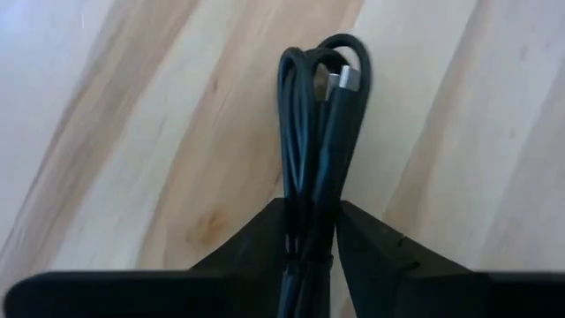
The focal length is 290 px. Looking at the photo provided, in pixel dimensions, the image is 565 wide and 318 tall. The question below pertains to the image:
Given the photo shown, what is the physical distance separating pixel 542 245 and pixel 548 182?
0.03 metres

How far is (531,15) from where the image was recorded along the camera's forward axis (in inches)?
4.42

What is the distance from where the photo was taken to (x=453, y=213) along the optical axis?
0.12 m

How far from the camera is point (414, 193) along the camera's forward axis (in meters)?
0.11

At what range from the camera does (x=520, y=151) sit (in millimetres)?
116

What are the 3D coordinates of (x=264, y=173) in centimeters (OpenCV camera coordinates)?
(-0.8, 0.4, 10.9)

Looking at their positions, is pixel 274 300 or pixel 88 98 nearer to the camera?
pixel 274 300

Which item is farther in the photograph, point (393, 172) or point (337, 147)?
point (393, 172)

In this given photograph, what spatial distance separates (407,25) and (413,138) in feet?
0.14

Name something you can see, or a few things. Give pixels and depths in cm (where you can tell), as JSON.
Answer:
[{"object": "gathered strands", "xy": [311, 199]}, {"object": "coiled black USB cable", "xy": [318, 116]}, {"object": "silver plug", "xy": [346, 80], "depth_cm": 9.1}]

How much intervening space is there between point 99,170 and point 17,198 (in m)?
0.03

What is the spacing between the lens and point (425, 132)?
0.11 meters

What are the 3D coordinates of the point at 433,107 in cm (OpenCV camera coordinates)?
(5.8, -2.1, 11.2)

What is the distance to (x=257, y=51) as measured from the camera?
10.5 cm

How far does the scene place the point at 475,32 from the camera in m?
0.11

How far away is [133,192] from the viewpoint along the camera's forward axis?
0.10m

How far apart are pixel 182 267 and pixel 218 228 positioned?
2.0 cm
